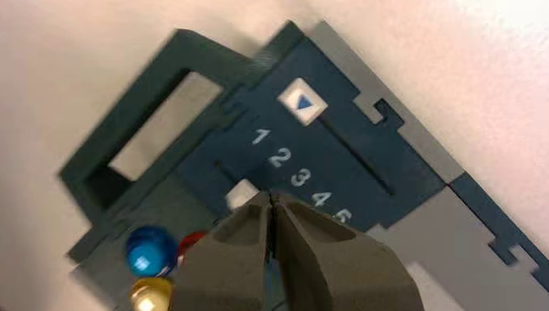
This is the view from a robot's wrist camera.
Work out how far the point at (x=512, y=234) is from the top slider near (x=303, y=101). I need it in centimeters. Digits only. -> 12.1
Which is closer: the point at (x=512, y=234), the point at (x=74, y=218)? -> point at (x=512, y=234)
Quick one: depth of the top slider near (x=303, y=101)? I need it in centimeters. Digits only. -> 16.6
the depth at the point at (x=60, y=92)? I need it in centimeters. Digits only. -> 26.7
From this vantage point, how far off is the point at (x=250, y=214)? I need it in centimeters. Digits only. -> 10.8
